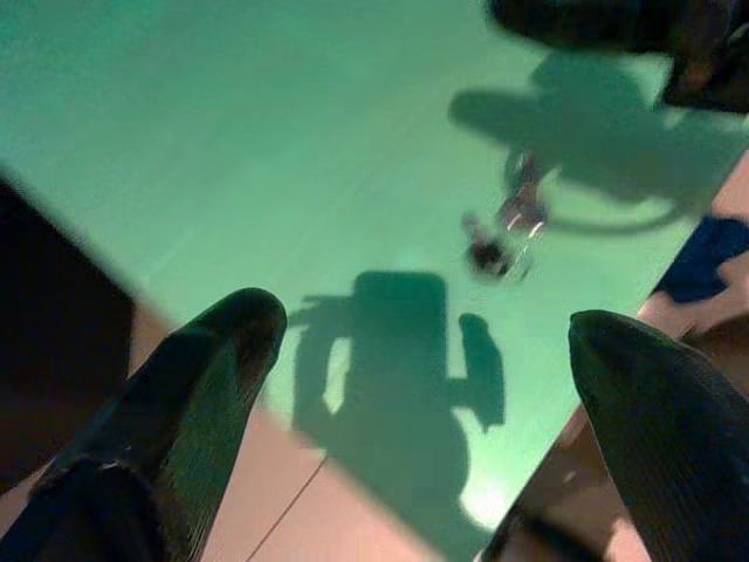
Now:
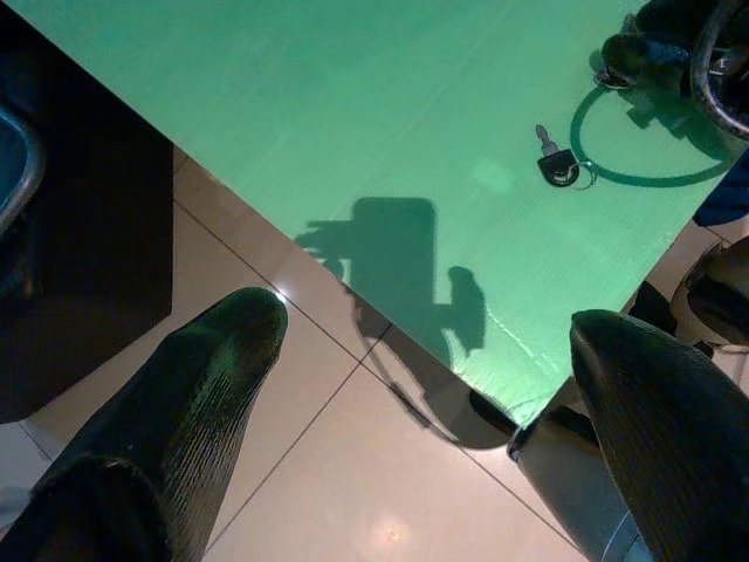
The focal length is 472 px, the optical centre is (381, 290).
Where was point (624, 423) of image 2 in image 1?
on the gripper
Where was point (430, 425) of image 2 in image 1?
hidden
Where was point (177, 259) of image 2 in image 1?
[131, 345]
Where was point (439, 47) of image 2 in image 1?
[362, 131]
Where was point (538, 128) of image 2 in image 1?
[468, 213]
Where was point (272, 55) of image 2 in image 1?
[187, 141]
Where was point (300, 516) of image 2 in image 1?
out of view
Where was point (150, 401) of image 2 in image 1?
on the gripper
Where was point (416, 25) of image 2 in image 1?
[338, 109]
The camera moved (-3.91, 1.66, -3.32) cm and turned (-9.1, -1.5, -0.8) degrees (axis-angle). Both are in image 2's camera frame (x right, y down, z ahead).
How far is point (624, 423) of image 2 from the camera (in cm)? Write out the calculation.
In image 1: it moves with the camera, so can't triangulate
Depth ≈ 7.8 cm
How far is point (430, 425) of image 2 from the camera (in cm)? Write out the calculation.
In image 1: hidden, so can't triangulate
Depth ≈ 78.1 cm
